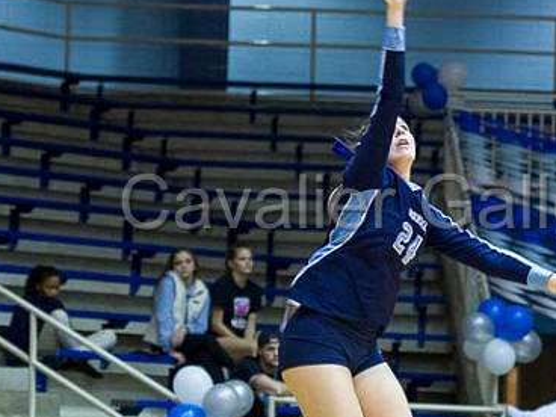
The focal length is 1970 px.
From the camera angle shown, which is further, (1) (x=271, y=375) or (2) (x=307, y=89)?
(2) (x=307, y=89)

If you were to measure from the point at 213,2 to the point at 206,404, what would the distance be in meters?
10.1

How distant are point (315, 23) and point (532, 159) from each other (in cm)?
524

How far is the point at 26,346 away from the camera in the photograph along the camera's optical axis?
1465cm

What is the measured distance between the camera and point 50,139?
63.8 feet

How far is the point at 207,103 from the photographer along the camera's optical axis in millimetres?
21387

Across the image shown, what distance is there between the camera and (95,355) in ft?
48.3

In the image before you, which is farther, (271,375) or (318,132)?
(318,132)

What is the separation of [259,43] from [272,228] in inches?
157

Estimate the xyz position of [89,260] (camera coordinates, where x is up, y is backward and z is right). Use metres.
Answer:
(-0.45, -17.21, -1.62)

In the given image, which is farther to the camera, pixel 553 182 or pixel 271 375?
pixel 553 182

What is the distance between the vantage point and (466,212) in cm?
1590

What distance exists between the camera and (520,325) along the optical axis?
47.2 feet

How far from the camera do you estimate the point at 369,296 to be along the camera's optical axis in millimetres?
7155

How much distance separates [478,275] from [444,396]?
3.45ft

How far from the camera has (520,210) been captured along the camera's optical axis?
16227 millimetres

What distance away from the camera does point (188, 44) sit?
874 inches

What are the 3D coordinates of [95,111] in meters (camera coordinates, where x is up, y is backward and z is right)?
(0.97, -19.91, -1.81)

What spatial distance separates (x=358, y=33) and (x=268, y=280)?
6.49 m

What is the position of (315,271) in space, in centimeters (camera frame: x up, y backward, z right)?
(-23, -722, 14)

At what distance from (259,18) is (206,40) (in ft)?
3.00

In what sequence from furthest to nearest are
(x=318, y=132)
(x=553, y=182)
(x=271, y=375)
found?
(x=318, y=132) → (x=553, y=182) → (x=271, y=375)

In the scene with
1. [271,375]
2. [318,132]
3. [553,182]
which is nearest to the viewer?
[271,375]
